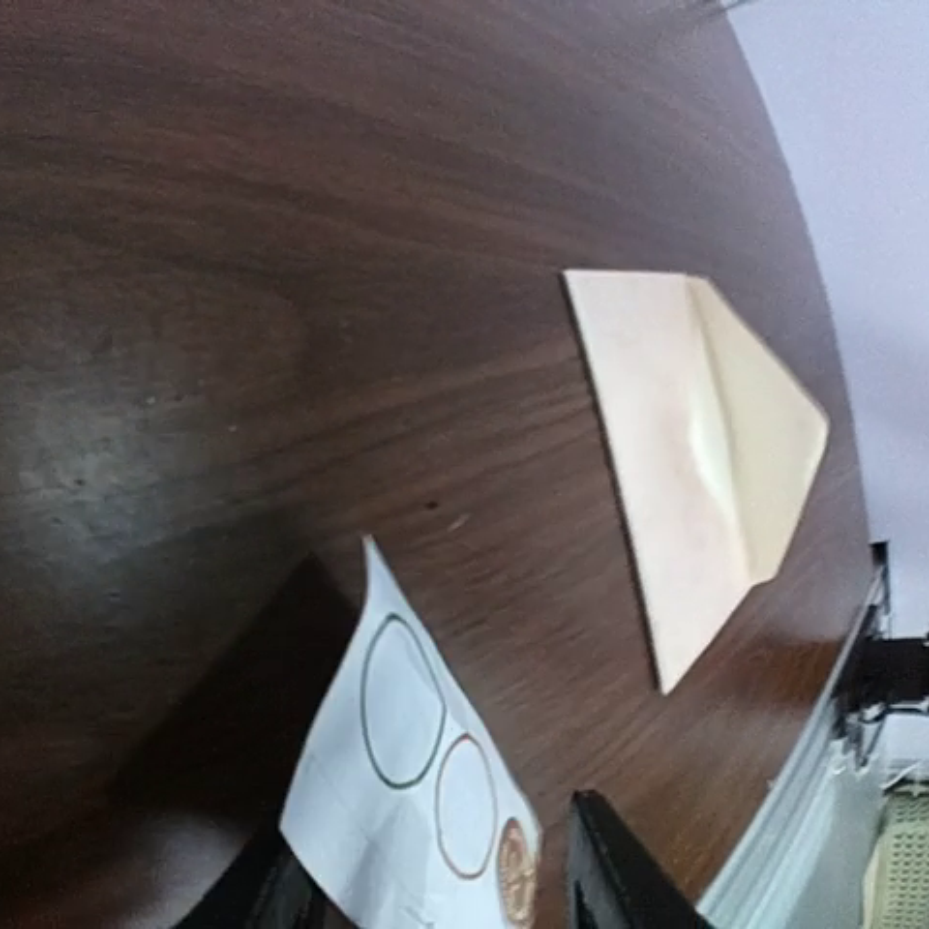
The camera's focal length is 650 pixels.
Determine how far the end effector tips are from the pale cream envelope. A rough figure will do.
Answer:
approx. 0.25 m
